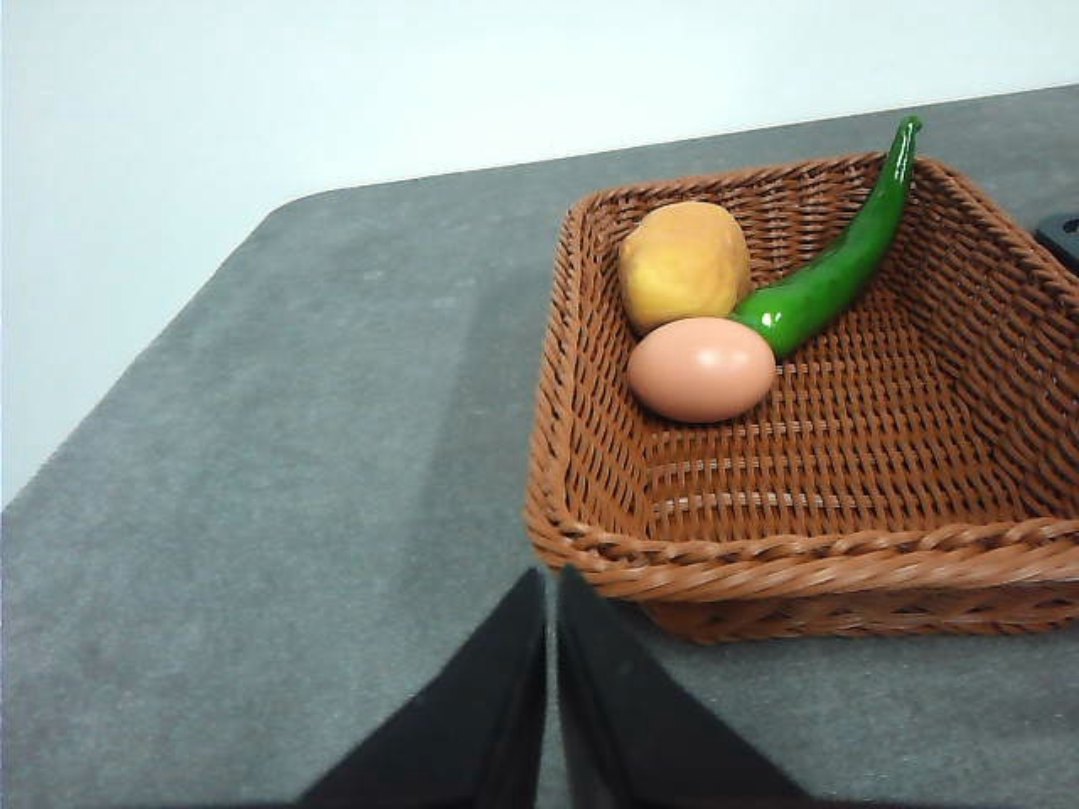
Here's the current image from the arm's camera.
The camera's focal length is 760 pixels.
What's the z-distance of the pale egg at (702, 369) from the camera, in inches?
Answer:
12 inches
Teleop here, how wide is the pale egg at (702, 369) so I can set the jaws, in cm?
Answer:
6 centimetres
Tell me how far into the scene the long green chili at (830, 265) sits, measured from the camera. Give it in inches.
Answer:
14 inches
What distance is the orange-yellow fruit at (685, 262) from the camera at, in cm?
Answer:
34 centimetres
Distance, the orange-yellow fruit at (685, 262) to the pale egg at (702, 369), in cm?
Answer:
6 centimetres
